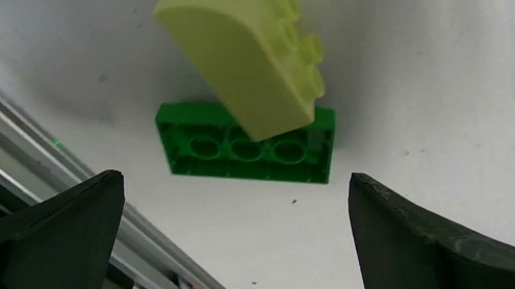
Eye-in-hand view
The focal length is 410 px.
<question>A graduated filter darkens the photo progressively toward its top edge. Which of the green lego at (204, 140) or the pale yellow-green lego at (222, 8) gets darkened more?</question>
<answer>the pale yellow-green lego</answer>
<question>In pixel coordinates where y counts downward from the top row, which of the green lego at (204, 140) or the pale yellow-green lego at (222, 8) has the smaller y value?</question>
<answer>the pale yellow-green lego</answer>
